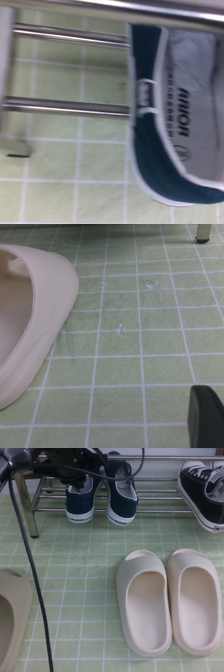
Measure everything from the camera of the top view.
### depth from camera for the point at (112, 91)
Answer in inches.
About 11.8 in

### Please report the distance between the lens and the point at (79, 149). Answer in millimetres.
About 285 mm

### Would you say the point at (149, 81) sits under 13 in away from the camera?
Yes

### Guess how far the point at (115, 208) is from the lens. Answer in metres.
About 0.274 m

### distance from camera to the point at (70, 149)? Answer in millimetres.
About 284 mm

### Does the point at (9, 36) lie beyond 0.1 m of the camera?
Yes

